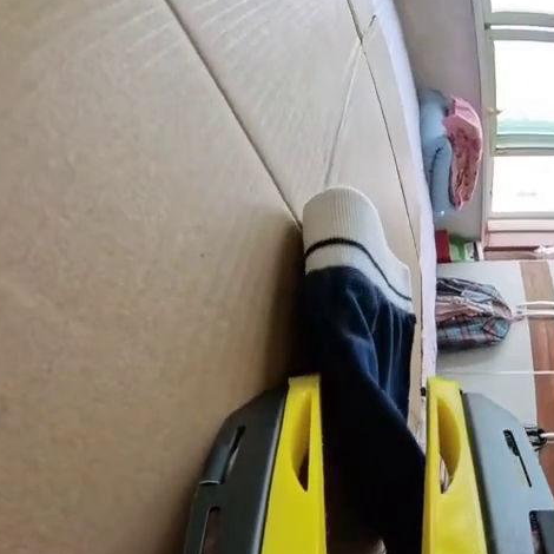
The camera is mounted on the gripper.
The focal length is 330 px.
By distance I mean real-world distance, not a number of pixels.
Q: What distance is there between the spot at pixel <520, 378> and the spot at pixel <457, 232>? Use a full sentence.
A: The real-world distance between the spot at pixel <520, 378> and the spot at pixel <457, 232> is approximately 4.9 ft.
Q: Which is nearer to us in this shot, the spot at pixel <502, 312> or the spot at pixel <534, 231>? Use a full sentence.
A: Of the spot at pixel <534, 231> and the spot at pixel <502, 312>, the one nearer the lens is the spot at pixel <502, 312>.
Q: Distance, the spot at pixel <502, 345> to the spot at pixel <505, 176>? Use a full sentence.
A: The actual distance between the spot at pixel <502, 345> and the spot at pixel <505, 176> is close to 5.2 ft.
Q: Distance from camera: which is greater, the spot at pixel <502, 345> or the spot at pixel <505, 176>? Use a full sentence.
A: Out of the spot at pixel <502, 345> and the spot at pixel <505, 176>, the one further from the camera is the spot at pixel <505, 176>.
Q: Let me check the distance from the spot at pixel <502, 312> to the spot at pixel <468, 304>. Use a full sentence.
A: The Euclidean distance from the spot at pixel <502, 312> to the spot at pixel <468, 304> measures 1.0 ft.
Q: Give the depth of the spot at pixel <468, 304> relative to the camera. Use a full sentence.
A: The range from the camera to the spot at pixel <468, 304> is 7.1 ft.
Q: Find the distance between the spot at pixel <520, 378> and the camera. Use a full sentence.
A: The camera sees the spot at pixel <520, 378> at a depth of 6.1 ft.
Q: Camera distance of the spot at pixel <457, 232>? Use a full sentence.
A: From the viewpoint of this photo, the spot at pixel <457, 232> is 9.3 ft away.
